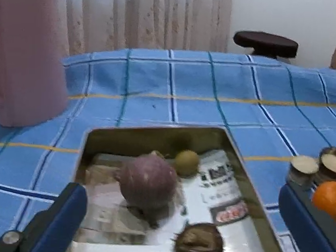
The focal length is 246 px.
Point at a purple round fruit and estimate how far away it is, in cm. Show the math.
Position in the image: (149, 182)
Opposite edges: (122, 195), (174, 170)
Span in the image = √((174 − 122)² + (195 − 170)²) = 58 px
Actual span ≈ 4.9 cm
Depth = focal length × actual span / span in the image = 246 × 4.9 / 58 = 20.8 cm
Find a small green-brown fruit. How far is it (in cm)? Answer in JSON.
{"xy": [187, 162], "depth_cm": 25.1}
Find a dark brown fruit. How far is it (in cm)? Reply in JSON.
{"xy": [199, 246], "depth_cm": 16.1}
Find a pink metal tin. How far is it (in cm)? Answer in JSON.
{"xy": [241, 159], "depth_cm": 21.6}
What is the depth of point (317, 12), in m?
2.09
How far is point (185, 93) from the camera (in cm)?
42.7
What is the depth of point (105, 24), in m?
1.17
